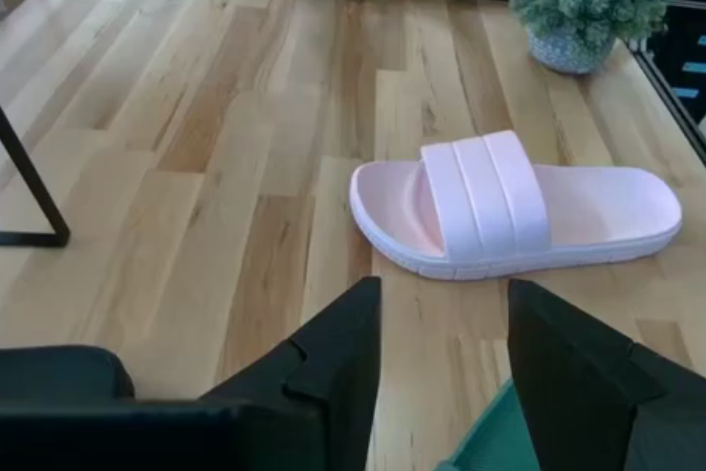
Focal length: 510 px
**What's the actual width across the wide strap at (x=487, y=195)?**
about 6.9cm

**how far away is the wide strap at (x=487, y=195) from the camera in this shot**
about 33.5cm

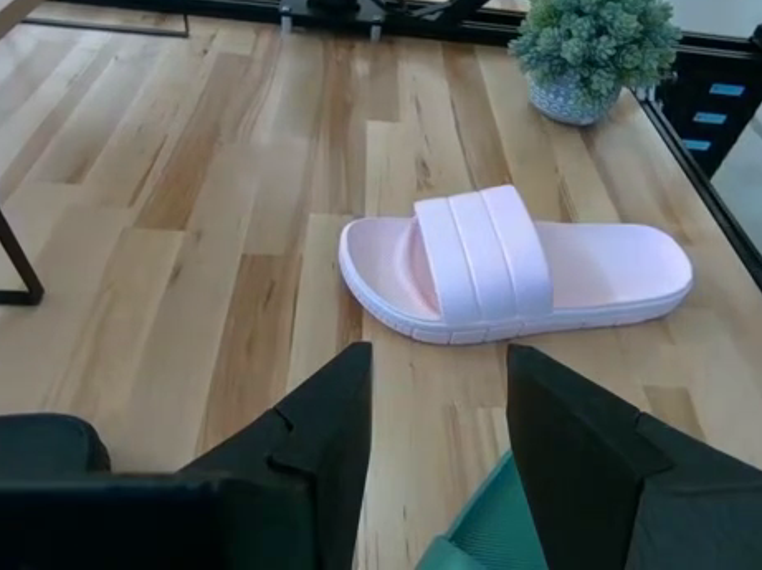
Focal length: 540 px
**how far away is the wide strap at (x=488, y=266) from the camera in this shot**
about 33.2cm

